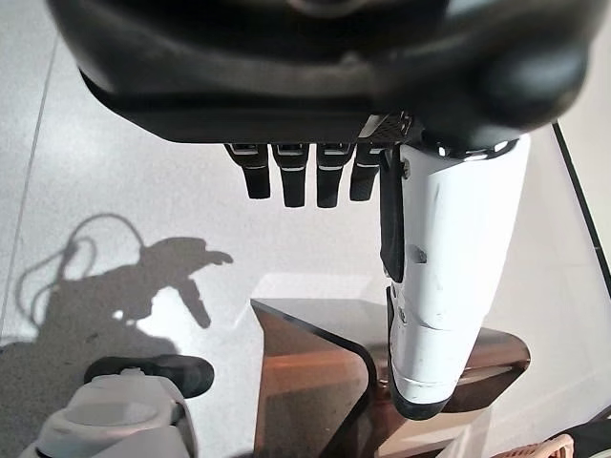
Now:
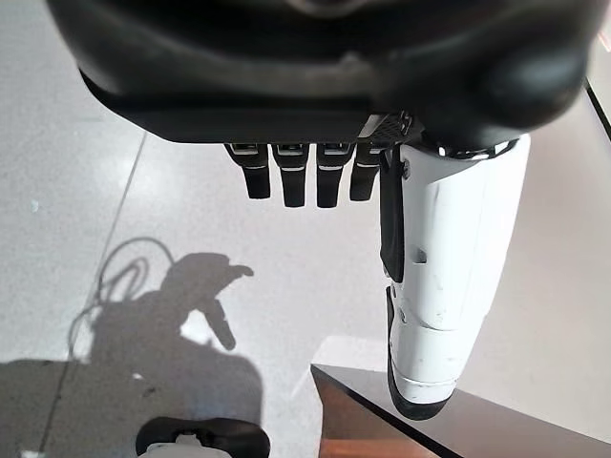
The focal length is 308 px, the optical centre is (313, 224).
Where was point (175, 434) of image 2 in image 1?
[120, 368]
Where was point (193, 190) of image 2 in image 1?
[111, 144]
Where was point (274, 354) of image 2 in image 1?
[214, 294]
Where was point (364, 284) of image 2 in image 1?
[298, 225]
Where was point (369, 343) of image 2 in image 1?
[305, 276]
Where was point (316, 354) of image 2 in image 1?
[255, 290]
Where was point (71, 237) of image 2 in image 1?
out of view
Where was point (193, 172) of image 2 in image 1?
[109, 125]
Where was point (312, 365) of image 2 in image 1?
[252, 300]
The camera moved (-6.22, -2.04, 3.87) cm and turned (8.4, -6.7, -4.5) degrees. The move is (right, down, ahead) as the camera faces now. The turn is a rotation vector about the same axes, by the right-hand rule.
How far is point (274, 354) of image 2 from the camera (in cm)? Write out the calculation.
Match in image 1: (214, 294)
Lens distortion: small
Corrected for the turn = (214, 294) rotated by (-8.4, 6.7, 4.5) degrees = (242, 334)
Shift in x = 242 - 274 = -32 px
Pixels from centre = 242 - 313 = -71 px
Depth = (focal length · move right - pixels from centre · move ahead) / shift = (308 · (-6.22) - (-71) · 3.87) / (-32) = (-1915.76 - (-274.77)) / (-32) = -1640.99 / (-32) = 51.3 cm
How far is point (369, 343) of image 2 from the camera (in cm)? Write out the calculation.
Match in image 1: (305, 276)
Lens distortion: small
Corrected for the turn = (305, 276) rotated by (-8.4, 6.7, 4.5) degrees = (335, 325)
Shift in x = 335 - 369 = -34 px
Pixels from centre = 335 - 313 = 22 px
Depth = (focal length · move right - pixels from centre · move ahead) / shift = (308 · (-6.22) - 22 · 3.87) / (-34) = (-1915.76 - 85.14) / (-34) = -2000.9 / (-34) = 58.9 cm
